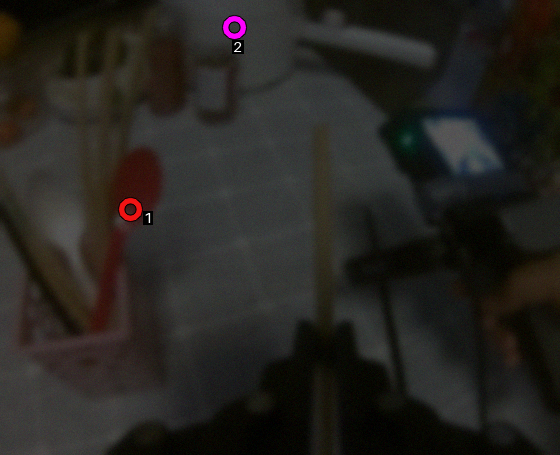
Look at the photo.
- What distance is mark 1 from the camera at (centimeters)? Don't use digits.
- seventeen centimetres
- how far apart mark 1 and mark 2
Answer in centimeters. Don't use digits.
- thirty-four centimetres
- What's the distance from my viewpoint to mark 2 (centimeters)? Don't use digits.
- forty-one centimetres
